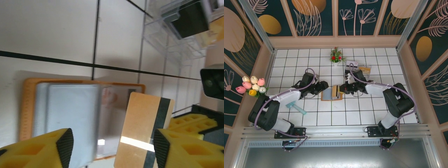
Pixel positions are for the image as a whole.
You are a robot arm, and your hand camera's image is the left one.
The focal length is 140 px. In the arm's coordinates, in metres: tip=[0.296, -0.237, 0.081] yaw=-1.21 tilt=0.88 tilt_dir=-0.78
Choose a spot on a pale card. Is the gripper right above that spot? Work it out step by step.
Pale card: pixel (70, 116)
Going straight down, the gripper lands at: (66, 114)
Offset right in the picture ≈ 0.004 m
Offset up in the picture ≈ -0.004 m
Picture right, in the arm's axes = (cos(yaw), sin(yaw)) = (cos(-1.21), sin(-1.21)) = (0.353, -0.936)
Picture up, in the arm's axes = (-sin(yaw), cos(yaw)) = (0.936, 0.353)
Move = offset right × picture right + offset up × picture up = 0.004 × (0.353, -0.936) + (-0.004) × (0.936, 0.353) = (-0.002, -0.005) m
Goal = tip + move = (0.296, -0.237) + (-0.002, -0.005) = (0.294, -0.242) m
Distance to move = √((-0.002)² + (-0.005)²) = 0.005 m
Lined up (within 0.02 m)? 0.005 < 0.02, so yes
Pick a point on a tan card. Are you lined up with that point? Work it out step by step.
Tan card: pixel (143, 133)
Going straight down, the gripper lands at: (66, 114)
Offset right in the picture ≈ 0.063 m
Offset up in the picture ≈ -0.027 m
Picture right, in the arm's axes = (cos(yaw), sin(yaw)) = (cos(-1.21), sin(-1.21)) = (0.353, -0.936)
Picture up, in the arm's axes = (-sin(yaw), cos(yaw)) = (0.936, 0.353)
Move = offset right × picture right + offset up × picture up = 0.063 × (0.353, -0.936) + (-0.027) × (0.936, 0.353) = (-0.003, -0.068) m
Goal = tip + move = (0.296, -0.237) + (-0.003, -0.068) = (0.293, -0.305) m
Distance to move = √((-0.003)² + (-0.068)²) = 0.068 m
Lined up (within 0.02 m)? 0.068 ≥ 0.02, so no
